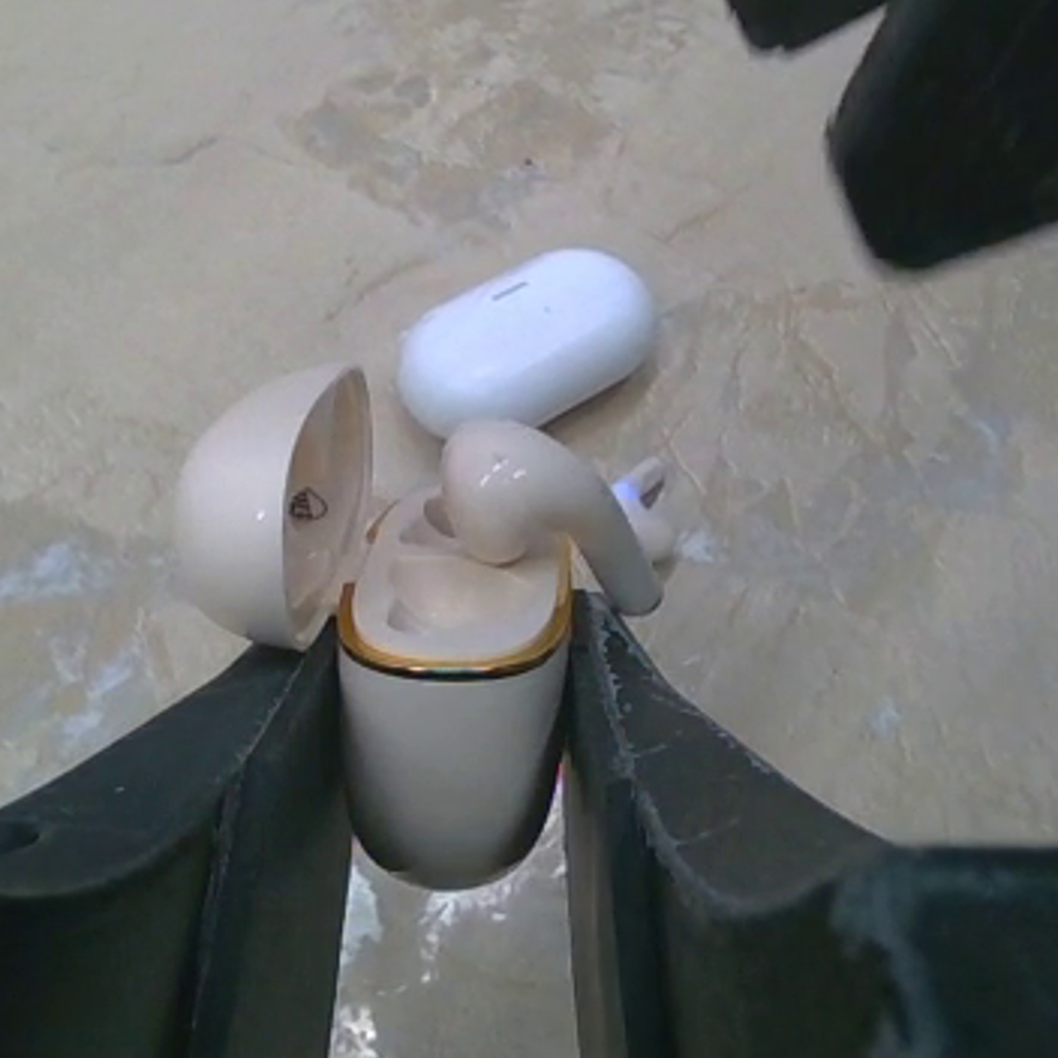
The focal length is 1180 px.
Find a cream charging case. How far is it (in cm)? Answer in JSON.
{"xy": [530, 344], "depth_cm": 27.0}
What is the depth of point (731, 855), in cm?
7.3
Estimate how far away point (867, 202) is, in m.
0.085
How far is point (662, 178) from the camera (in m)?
0.342
